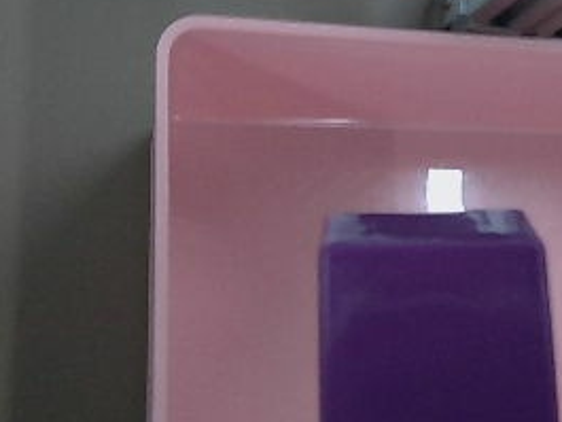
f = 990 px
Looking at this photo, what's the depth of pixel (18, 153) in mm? About 404 millimetres from the camera.
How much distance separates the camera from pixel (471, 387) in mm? It's about 135 millimetres away.
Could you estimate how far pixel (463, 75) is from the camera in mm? The camera is 376 millimetres from pixel (463, 75).
